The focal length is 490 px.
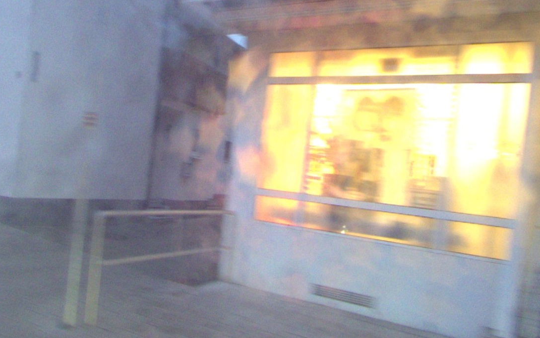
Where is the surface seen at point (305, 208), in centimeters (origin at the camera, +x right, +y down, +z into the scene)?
(40, 45, 589)

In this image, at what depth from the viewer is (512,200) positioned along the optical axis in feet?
16.4

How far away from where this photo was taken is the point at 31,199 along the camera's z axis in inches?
326

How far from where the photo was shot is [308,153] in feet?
19.5

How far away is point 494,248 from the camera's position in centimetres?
508

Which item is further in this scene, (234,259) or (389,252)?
(234,259)

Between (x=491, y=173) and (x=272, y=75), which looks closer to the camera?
(x=491, y=173)

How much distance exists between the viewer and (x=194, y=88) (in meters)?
13.1

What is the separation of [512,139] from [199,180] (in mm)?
10107

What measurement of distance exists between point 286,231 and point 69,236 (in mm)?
4419

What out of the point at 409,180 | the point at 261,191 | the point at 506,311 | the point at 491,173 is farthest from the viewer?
the point at 261,191

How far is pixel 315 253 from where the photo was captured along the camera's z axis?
18.9ft

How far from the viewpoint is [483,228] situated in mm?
5127

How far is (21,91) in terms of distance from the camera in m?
8.00

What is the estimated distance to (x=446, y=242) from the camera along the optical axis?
5.23 metres

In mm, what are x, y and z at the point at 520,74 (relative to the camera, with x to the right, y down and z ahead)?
(2367, -867, 5097)

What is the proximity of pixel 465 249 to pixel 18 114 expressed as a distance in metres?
7.09

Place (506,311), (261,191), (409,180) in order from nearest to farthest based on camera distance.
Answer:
1. (506,311)
2. (409,180)
3. (261,191)

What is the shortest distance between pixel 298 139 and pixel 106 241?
175 inches

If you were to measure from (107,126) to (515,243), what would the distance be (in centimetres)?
794

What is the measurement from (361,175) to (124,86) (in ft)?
22.0

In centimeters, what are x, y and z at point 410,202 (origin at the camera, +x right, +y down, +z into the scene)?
(147, 34, 546)
